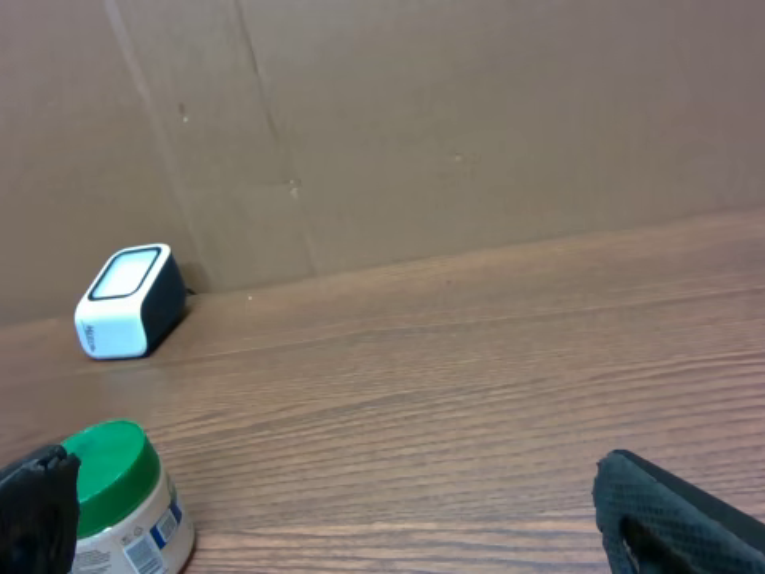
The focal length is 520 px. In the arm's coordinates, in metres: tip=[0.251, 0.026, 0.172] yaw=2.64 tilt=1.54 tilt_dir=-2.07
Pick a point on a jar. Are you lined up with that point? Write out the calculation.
Jar: pixel (136, 531)
Spot straight below the gripper: below the image
Error right in the image ≈ -0.150 m
Error up in the image ≈ 0.118 m
Image right, in the arm's axes = (cos(yaw), sin(yaw)) = (cos(2.64), sin(2.64)) = (-0.877, 0.481)
Image up, in the arm's axes = (-sin(yaw), cos(yaw)) = (-0.481, -0.877)
Move = error right × image right + error up × image up = -0.150 × (-0.877, 0.481) + 0.118 × (-0.481, -0.877) = (0.075, -0.176) m
Goal = tip + move = (0.251, 0.026) + (0.075, -0.176) = (0.326, -0.150) m
Length of the move = √(0.075² + (-0.176)²) = 0.191 m
Lined up (within 0.02 m)? 0.191 ≥ 0.02, so no
